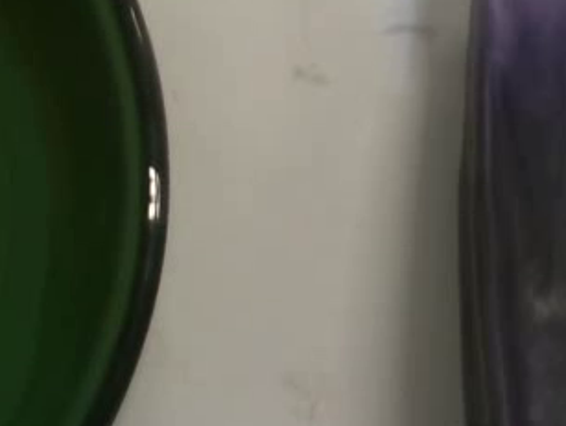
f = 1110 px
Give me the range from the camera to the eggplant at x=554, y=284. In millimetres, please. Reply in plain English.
From where the picture was taken, the eggplant at x=554, y=284 is about 181 millimetres away.
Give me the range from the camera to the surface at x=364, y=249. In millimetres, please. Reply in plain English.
From where the picture was taken, the surface at x=364, y=249 is about 243 millimetres away.
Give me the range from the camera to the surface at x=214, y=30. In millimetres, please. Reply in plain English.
From where the picture was taken, the surface at x=214, y=30 is about 257 millimetres away.
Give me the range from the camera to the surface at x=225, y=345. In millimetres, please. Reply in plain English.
From where the picture was taken, the surface at x=225, y=345 is about 240 millimetres away.
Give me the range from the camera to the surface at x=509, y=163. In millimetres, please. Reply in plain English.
From where the picture was taken, the surface at x=509, y=163 is about 191 millimetres away.
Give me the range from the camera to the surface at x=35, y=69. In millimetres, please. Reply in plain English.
From where the picture was taken, the surface at x=35, y=69 is about 248 millimetres away.
